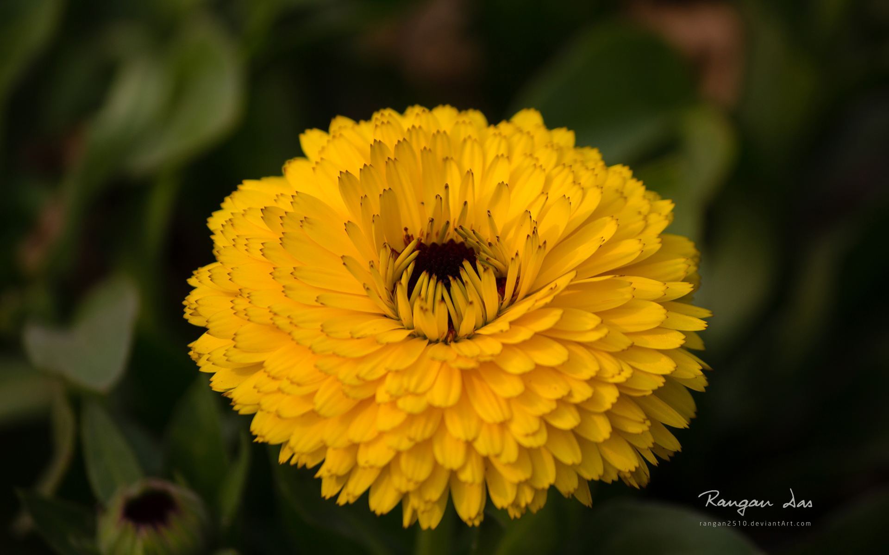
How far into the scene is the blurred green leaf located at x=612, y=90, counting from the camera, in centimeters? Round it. About 20 cm.
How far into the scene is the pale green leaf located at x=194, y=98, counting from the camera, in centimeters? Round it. About 19 cm.
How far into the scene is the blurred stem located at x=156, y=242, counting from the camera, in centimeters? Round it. About 19 cm.
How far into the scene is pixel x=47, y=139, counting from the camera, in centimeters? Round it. About 22 cm.
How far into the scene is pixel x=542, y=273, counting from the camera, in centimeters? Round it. About 13 cm.
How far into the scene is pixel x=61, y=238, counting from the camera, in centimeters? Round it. About 18 cm.
